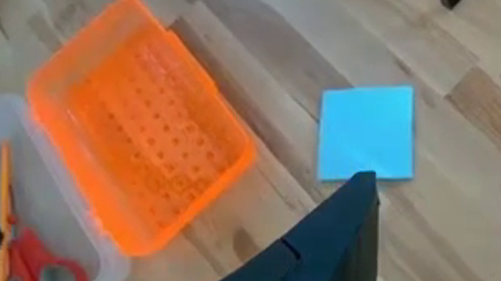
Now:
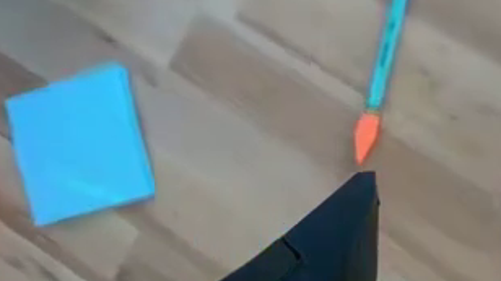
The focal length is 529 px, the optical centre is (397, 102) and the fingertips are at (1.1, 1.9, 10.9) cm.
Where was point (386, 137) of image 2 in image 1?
out of view
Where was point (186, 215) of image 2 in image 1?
[429, 199]
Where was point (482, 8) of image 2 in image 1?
out of view
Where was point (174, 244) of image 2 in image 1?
[414, 218]
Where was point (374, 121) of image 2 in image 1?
out of view
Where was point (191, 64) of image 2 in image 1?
[460, 97]
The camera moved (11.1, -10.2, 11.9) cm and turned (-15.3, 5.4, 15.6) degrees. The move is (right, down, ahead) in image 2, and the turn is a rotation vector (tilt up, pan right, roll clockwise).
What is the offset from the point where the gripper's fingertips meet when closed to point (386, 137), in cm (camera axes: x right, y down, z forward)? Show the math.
Same point in image 1: out of view, so can't triangulate
Depth by eye ≈ 28.1 cm
Right of the camera = (x - centre x) · depth / focal length = (386 - 397) · 28.1 / 529 = -0.6 cm
Down from the camera = (y - centre y) · depth / focal length = (137 - 102) · 28.1 / 529 = 1.9 cm
Offset = (right, down, depth) - fingertips = (-0.6, 1.9, 28.1) - (1.1, 1.9, 10.9) = (-1.7, 0.0, 17.2) cm
Between the fingers? no
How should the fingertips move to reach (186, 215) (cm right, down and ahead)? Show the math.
Same point in image 1: (429, 199)
Lens distortion: small
Without the rotation = (429, 199) rotated by (15.3, -5.4, -15.6) degrees = (385, 53)
Parallax in x = 385 - 186 = 199 px
Pixels from centre = 385 - 397 = -12 px
Depth = (focal length · move right - pixels from centre · move ahead) / parallax = (529 · 11.1 - (-12) · 11.9) / 199 = (5871.9 - (-142.8)) / 199 = 6014.7 / 199 = 30.2 cm
Right of the camera = (x - centre x) · depth / focal length = (186 - 397) · 30.2 / 529 = -12.0 cm
Down from the camera = (y - centre y) · depth / focal length = (215 - 102) · 30.2 / 529 = 6.5 cm
Offset = (right, down, depth) - fingertips = (-12.0, 6.5, 30.2) - (1.1, 1.9, 10.9) = (-13.1, 4.6, 19.3) cm
Between the fingers? no
